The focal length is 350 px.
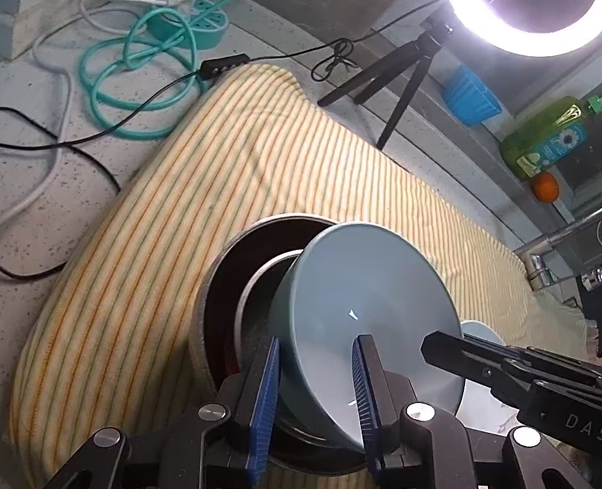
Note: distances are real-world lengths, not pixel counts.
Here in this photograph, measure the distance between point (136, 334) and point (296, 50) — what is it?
46.5cm

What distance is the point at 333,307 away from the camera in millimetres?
171

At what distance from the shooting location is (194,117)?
277 mm

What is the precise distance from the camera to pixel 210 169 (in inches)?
10.63

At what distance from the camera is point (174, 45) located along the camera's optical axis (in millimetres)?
346

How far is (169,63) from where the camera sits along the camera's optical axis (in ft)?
1.142

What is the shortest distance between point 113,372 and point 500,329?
0.432m

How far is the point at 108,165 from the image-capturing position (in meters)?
0.256

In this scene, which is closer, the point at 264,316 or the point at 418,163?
the point at 264,316

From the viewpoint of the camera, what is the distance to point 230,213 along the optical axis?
0.263 m

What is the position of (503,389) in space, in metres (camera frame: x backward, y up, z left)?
(-0.125, -0.063, -0.087)

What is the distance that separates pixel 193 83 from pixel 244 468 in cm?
37.7

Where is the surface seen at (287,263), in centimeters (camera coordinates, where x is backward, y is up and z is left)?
(-19.0, -1.0, 0.7)

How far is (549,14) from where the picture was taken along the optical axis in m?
0.288

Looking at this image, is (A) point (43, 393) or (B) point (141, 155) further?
(B) point (141, 155)

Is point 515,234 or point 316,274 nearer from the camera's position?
point 316,274

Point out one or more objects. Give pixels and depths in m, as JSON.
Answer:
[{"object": "pale blue bowl", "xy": [372, 315], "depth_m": 0.182}, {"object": "teal power strip", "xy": [200, 23], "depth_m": 0.370}, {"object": "tap", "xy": [582, 225], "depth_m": 0.446}, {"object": "dark metal bowl", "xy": [240, 275], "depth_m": 0.170}, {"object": "striped cloth", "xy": [234, 195], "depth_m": 0.272}]

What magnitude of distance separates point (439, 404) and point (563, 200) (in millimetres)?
851
